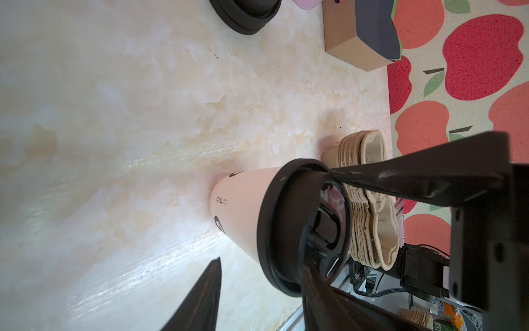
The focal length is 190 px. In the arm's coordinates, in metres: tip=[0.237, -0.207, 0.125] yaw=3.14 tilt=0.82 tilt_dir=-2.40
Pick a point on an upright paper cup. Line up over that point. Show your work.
Upright paper cup: at (240, 206)
Where the gripper would land: (185, 221)
Offset right in the image ~ 0.019 m
Offset up in the image ~ 0.022 m
Image right, in the arm's axes = (cos(yaw), sin(yaw)) = (cos(3.14), sin(3.14)) = (-1.000, 0.002)
Image up, in the arm's axes = (-sin(yaw), cos(yaw)) = (-0.002, -1.000)
Move = offset right * image right + offset up * image up = 0.019 * (-1.000, 0.002) + 0.022 * (-0.002, -1.000) = (-0.019, -0.022) m
Target = tip + move = (0.237, -0.207) + (-0.019, -0.022) = (0.218, -0.229) m
Distance to move = sqrt((-0.019)**2 + (-0.022)**2) = 0.029 m
Lined up to begin with (within 0.02 m)? 0.029 >= 0.02, so no
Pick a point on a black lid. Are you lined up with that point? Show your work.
Black lid: at (270, 226)
Where the gripper would land: (185, 221)
Offset right in the image ~ 0.014 m
Offset up in the image ~ 0.016 m (as if seen from straight overhead; perspective puts the point's pixel below the landing spot)
Image right, in the arm's axes = (cos(yaw), sin(yaw)) = (cos(3.14), sin(3.14)) = (-1.000, 0.002)
Image up, in the arm's axes = (-sin(yaw), cos(yaw)) = (-0.002, -1.000)
Move = offset right * image right + offset up * image up = 0.014 * (-1.000, 0.002) + 0.016 * (-0.002, -1.000) = (-0.014, -0.016) m
Target = tip + move = (0.237, -0.207) + (-0.014, -0.016) = (0.223, -0.223) m
Distance to move = sqrt((-0.014)**2 + (-0.016)**2) = 0.021 m
Lined up (within 0.02 m)? 0.021 >= 0.02, so no
